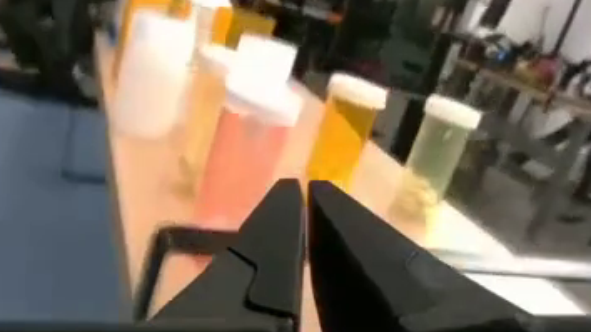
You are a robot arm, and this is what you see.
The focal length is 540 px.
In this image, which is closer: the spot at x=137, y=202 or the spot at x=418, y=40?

the spot at x=137, y=202

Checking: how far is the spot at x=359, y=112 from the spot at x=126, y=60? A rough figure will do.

5 inches

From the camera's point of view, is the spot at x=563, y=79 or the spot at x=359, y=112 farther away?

the spot at x=563, y=79

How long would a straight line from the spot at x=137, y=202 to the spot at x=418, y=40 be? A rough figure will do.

169 inches

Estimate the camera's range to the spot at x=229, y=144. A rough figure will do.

7 inches

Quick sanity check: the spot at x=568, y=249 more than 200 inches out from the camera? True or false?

false

